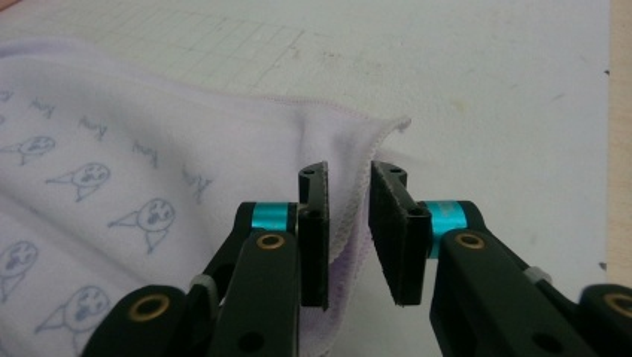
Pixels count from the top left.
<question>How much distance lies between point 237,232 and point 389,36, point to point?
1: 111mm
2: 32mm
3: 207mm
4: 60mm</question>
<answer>3</answer>
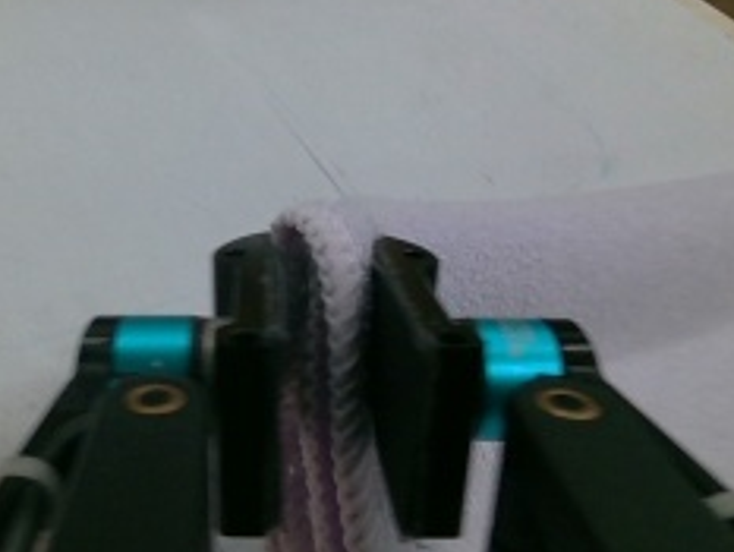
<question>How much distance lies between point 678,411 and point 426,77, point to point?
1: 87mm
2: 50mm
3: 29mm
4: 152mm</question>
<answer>4</answer>
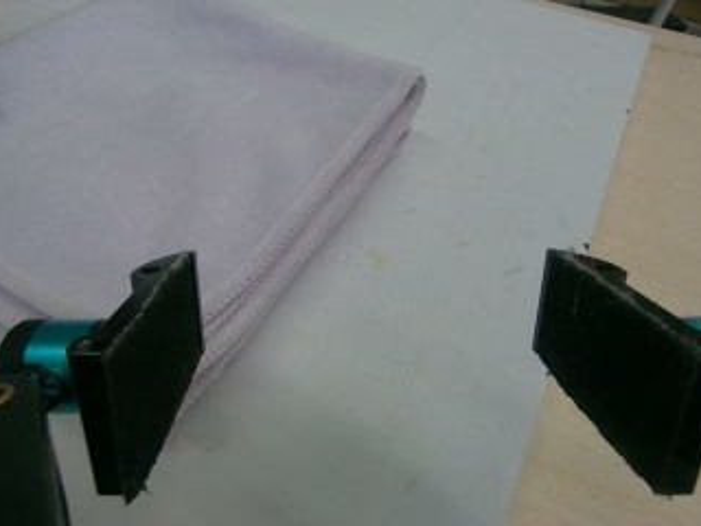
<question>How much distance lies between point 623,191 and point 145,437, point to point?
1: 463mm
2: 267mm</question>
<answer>2</answer>
